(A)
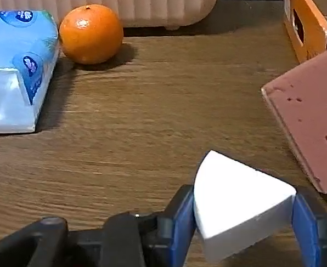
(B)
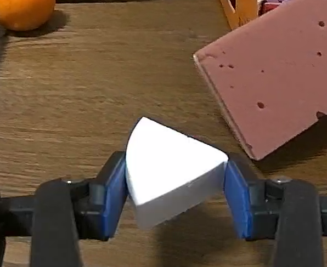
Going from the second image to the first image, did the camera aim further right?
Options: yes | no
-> no
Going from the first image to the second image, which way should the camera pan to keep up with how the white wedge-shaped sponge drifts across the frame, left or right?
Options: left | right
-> left
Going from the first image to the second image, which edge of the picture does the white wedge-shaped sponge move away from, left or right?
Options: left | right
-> right
